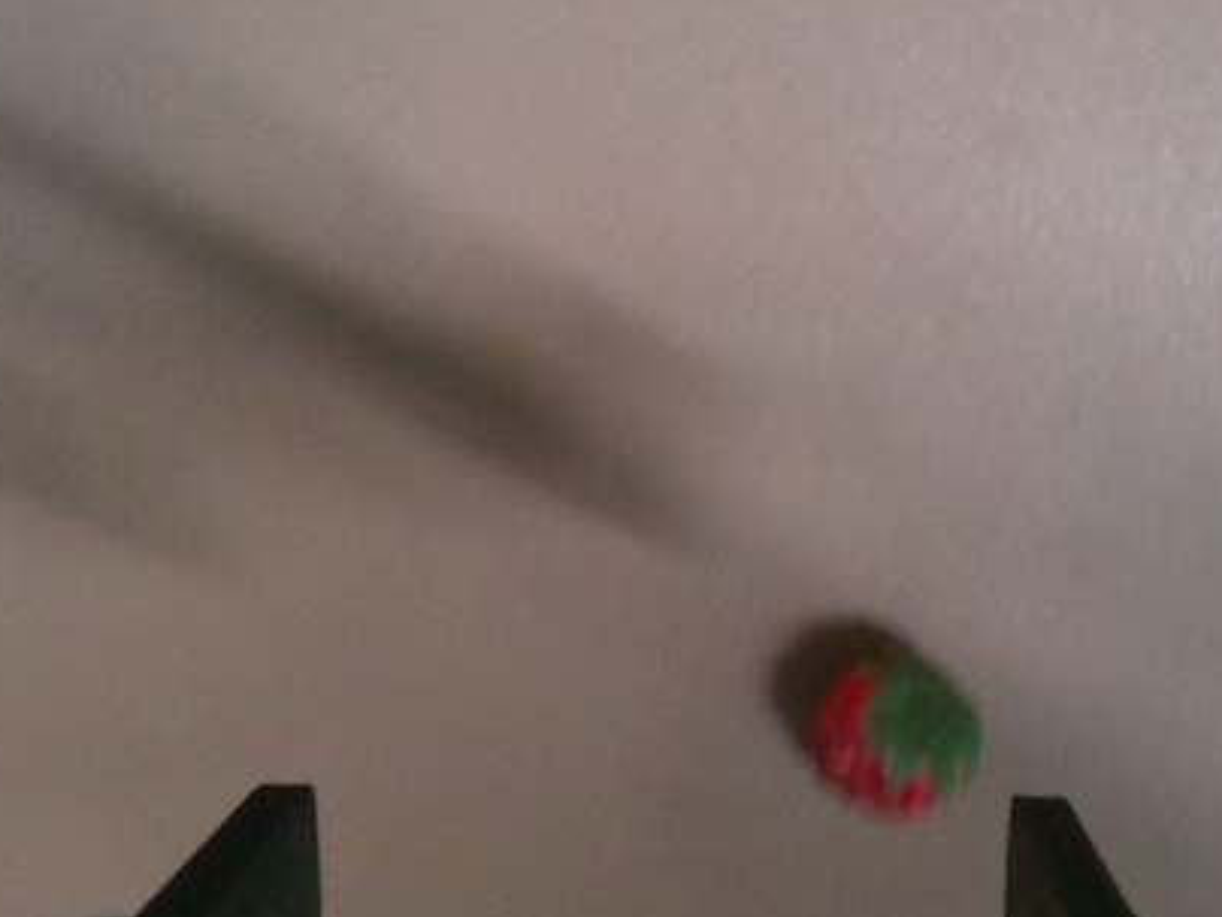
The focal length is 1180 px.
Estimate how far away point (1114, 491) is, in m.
0.23
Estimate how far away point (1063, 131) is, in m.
0.21
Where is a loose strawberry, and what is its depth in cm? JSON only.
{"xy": [899, 730], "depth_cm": 21.8}
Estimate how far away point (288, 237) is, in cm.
20.0
